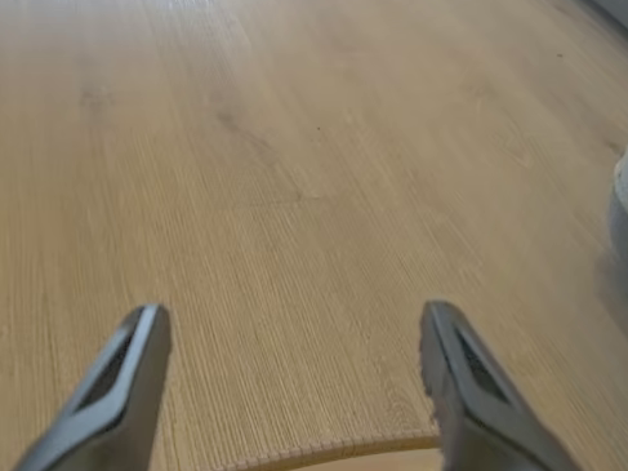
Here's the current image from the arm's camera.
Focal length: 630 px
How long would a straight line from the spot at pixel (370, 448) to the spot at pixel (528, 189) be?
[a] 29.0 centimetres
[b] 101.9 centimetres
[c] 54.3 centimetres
c
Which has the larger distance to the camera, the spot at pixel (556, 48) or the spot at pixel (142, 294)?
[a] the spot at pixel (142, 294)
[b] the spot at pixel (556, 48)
b
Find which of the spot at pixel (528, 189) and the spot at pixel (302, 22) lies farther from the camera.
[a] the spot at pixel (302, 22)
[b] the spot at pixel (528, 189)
a
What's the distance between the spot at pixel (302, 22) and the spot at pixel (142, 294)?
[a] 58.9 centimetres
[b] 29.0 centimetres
a
